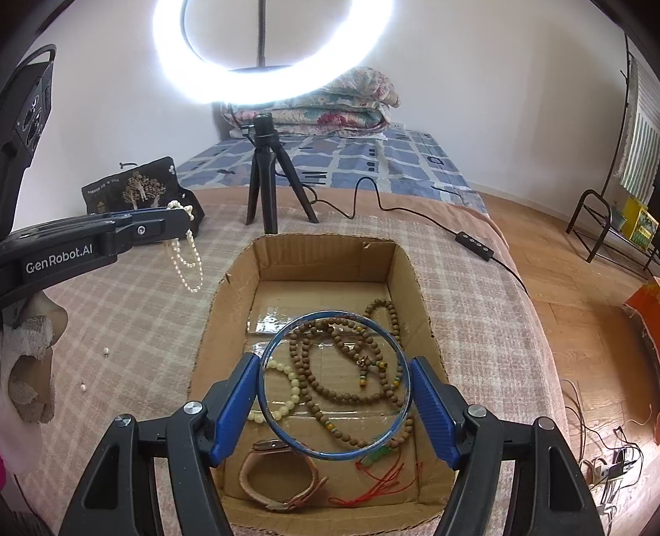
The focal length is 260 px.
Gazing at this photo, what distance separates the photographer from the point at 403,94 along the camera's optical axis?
1.204 metres

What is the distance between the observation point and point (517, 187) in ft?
4.471

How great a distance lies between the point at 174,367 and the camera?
0.716ft

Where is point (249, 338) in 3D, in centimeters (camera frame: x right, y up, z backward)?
(-8.1, -7.0, -24.3)

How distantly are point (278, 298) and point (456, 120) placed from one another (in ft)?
5.078

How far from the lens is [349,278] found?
30.5 cm

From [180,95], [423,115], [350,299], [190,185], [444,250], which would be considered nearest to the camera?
[350,299]

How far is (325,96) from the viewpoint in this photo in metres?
0.884

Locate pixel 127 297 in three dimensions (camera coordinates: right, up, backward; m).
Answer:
(-0.292, -0.036, -0.288)

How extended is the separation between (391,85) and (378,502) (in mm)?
1235

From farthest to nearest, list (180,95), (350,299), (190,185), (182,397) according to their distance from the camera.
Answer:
(180,95) > (190,185) > (350,299) > (182,397)

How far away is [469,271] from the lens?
0.335m

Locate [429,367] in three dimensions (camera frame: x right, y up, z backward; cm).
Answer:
(4.1, -4.0, -9.5)

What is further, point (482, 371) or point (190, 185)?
point (190, 185)

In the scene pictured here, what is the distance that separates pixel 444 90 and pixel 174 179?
149.3 centimetres

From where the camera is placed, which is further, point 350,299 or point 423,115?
point 423,115

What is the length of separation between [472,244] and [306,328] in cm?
29.9

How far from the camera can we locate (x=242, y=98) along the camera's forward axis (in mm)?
240

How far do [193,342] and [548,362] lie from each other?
0.423 metres

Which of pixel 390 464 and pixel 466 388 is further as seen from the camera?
pixel 466 388

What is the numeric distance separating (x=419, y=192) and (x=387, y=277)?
0.357 metres

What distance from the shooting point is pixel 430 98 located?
3.884 feet

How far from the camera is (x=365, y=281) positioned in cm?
30.7
